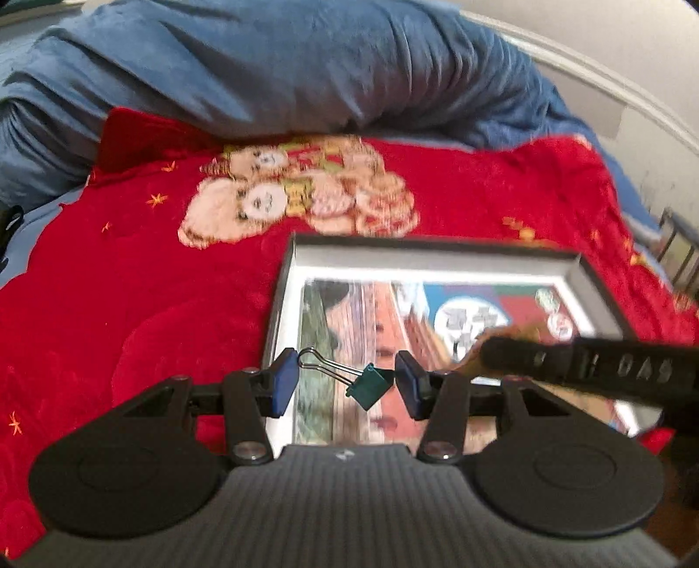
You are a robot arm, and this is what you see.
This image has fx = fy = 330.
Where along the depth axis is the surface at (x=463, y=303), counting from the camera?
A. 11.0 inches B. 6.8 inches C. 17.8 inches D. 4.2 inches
A
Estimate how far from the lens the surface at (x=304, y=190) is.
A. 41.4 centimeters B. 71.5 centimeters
A
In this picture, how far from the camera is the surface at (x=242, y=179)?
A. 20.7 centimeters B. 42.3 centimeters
B
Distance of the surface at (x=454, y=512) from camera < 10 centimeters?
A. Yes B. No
A
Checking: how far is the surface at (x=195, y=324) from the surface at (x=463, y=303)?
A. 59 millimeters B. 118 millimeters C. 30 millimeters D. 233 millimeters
D
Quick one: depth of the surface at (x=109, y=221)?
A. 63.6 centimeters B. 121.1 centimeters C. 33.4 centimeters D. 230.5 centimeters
C
